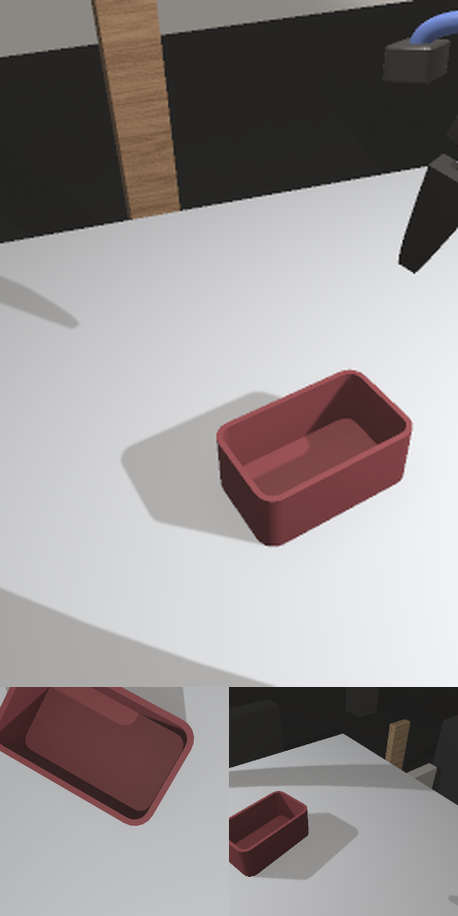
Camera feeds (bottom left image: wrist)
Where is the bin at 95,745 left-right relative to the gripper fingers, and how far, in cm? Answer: Left: 2.8 cm
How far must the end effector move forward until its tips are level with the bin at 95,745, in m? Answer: Around 0.282 m
